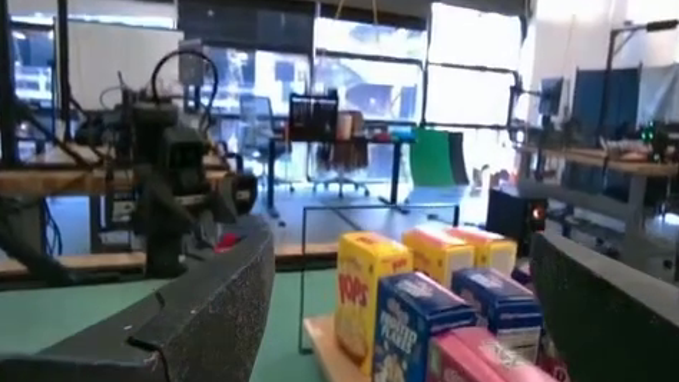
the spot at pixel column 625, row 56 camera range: 386.2 cm.
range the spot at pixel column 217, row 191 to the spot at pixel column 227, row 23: 367.0 cm.
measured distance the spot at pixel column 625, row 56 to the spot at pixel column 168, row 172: 439.4 cm.
